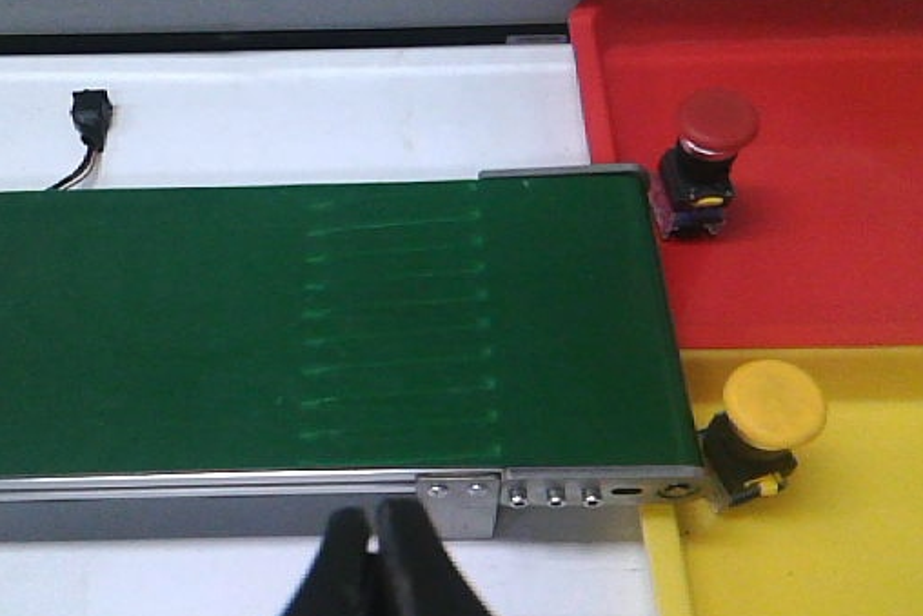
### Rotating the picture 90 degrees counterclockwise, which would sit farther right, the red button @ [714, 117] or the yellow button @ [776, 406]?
The yellow button

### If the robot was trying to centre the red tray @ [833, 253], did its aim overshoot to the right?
No

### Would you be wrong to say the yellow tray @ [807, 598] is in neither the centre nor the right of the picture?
Yes

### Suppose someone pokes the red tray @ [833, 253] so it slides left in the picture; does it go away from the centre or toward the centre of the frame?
Toward the centre

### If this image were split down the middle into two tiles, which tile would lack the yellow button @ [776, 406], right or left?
Left

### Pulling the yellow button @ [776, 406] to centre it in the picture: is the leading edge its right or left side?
Left

